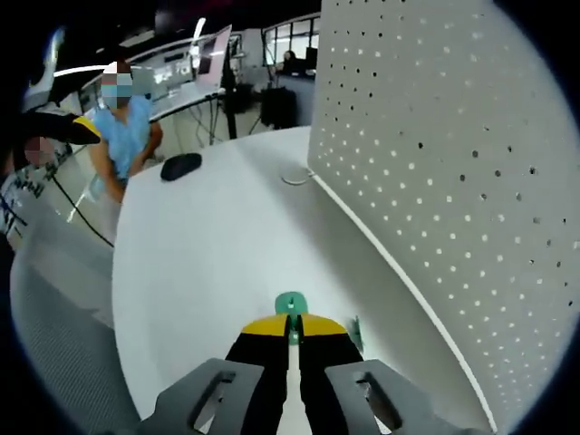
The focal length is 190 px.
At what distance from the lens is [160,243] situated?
0.778 feet

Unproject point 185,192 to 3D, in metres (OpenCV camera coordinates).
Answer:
(-0.199, -0.059, 0.312)

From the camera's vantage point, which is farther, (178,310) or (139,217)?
(139,217)

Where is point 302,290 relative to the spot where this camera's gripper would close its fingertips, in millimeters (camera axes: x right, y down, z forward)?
(-1, 19, 81)

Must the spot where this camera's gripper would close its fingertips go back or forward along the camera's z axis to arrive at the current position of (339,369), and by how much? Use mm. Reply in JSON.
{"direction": "back", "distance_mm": 75}

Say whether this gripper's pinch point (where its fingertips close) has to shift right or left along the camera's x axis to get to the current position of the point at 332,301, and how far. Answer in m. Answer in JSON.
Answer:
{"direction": "right", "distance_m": 0.032}

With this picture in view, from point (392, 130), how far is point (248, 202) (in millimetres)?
229

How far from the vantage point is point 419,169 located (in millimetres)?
154

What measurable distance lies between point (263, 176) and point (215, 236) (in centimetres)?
15.1

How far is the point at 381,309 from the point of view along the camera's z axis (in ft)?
0.631

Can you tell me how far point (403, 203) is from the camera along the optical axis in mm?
188

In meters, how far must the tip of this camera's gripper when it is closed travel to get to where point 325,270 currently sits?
0.103

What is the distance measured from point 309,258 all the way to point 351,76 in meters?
0.237

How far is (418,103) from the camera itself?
12.2 centimetres

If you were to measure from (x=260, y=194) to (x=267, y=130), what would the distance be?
7.713 ft

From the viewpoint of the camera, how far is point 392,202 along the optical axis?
0.202 metres

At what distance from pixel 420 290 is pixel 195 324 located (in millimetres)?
271

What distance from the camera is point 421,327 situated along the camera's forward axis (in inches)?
6.76

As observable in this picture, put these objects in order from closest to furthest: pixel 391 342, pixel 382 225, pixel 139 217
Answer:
pixel 391 342, pixel 382 225, pixel 139 217

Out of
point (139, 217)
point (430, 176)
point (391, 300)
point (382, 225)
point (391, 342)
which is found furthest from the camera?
point (139, 217)

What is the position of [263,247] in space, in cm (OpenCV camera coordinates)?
(-3.9, 3.0, 24.5)

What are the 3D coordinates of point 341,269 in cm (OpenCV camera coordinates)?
(5.9, 5.6, 22.8)

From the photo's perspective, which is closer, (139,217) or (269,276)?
(269,276)

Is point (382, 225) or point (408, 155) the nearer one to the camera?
point (408, 155)

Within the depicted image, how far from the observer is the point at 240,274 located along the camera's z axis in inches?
8.58

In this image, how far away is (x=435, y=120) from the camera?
0.115 metres

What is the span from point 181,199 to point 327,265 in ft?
0.875
